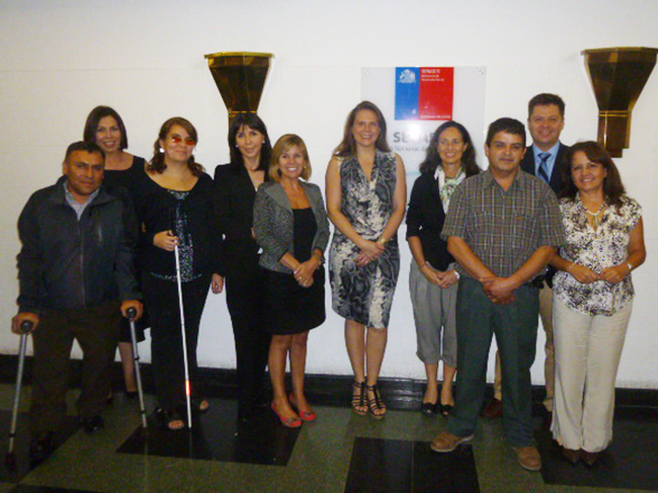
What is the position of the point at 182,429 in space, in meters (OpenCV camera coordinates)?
(-0.82, 1.02, 2.80)

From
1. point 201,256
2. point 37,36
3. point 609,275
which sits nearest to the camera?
point 609,275

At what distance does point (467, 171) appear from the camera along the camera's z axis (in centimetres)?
272

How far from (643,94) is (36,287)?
3451 mm

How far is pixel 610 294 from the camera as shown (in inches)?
89.6

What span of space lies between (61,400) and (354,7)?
8.95 ft

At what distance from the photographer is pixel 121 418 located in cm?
292

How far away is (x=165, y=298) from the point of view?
106 inches

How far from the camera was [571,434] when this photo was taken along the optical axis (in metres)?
2.46

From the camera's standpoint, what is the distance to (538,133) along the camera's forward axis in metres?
2.67

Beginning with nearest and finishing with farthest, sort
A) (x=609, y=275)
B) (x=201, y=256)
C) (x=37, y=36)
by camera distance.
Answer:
1. (x=609, y=275)
2. (x=201, y=256)
3. (x=37, y=36)

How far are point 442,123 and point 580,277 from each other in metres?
1.17

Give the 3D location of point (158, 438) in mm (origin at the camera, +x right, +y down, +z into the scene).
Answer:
(-921, 1040, 2706)

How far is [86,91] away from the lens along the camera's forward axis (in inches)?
129

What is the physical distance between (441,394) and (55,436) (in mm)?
2193

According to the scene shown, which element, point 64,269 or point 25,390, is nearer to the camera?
point 64,269

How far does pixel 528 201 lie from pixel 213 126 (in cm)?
198

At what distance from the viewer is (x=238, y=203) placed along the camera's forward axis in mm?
2668

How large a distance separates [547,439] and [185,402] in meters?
2.06

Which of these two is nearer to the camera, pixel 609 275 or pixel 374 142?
pixel 609 275

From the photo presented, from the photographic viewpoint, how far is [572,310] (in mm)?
2342

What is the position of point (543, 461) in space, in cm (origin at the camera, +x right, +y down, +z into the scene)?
(107, 108, 250)

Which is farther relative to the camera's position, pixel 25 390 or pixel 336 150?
pixel 25 390
